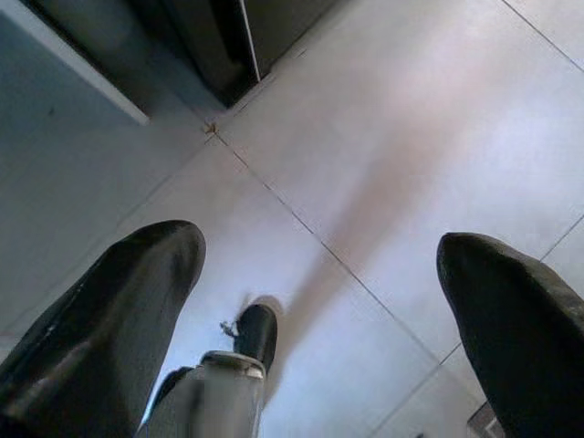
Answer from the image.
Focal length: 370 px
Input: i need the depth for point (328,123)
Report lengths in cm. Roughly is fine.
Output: 66 centimeters
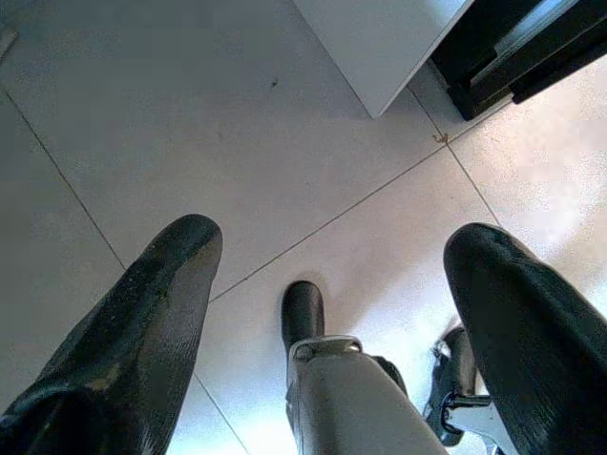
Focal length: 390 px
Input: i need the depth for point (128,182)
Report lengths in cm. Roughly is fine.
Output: 62 centimeters
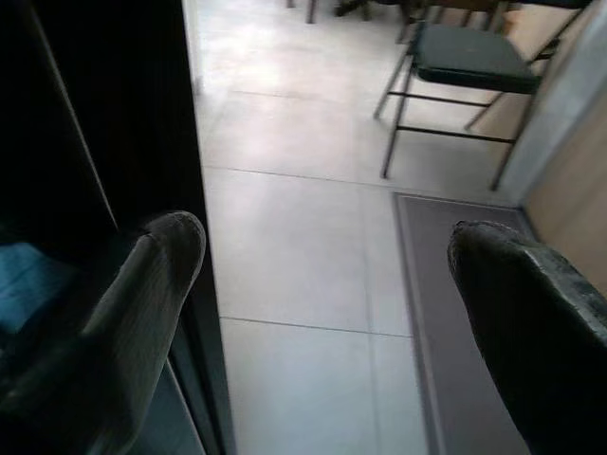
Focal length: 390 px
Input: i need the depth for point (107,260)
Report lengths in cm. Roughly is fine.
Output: 6 centimeters
